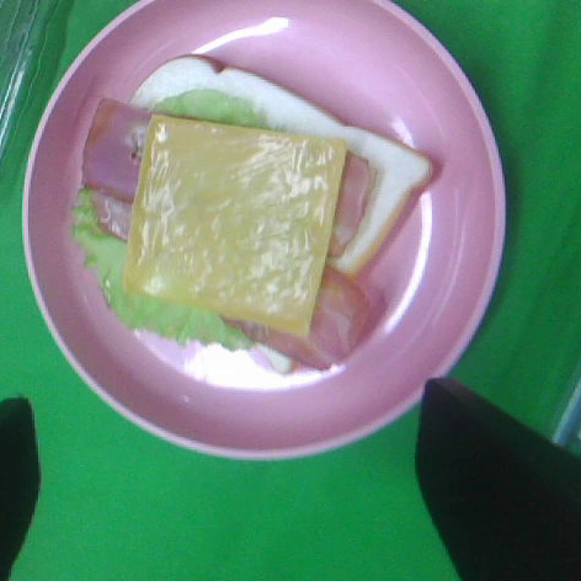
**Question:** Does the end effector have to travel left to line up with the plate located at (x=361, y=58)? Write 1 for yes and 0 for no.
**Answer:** 0

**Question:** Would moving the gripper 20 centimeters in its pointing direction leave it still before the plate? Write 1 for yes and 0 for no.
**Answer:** 0

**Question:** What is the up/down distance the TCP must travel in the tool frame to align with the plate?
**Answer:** Offset is 6.4 centimeters up.

